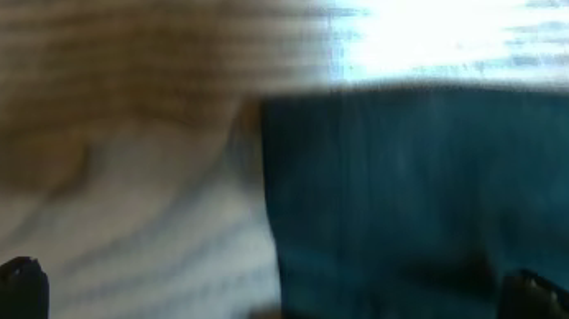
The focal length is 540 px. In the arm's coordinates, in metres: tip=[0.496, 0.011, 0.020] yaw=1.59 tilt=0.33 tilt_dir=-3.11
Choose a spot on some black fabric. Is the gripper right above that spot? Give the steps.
Black fabric: pixel (444, 188)
Where the gripper would land: (272, 240)
Offset right in the picture ≈ 0.037 m
Offset up in the picture ≈ 0.013 m
Picture right, in the arm's axes = (cos(yaw), sin(yaw)) = (cos(1.59), sin(1.59)) = (-0.019, 1.000)
Picture up, in the arm's axes = (-sin(yaw), cos(yaw)) = (-1.000, -0.019)
Move = offset right * picture right + offset up * picture up = 0.037 * (-0.019, 1.000) + 0.013 * (-1.000, -0.019) = (-0.014, 0.037) m
New position = tip + move = (0.496, 0.011) + (-0.014, 0.037) = (0.482, 0.048) m
Distance to move = sqrt((-0.014)^2 + 0.037^2) = 0.040 m
Lined up (within 0.02 m)? 0.040 >= 0.02, so no
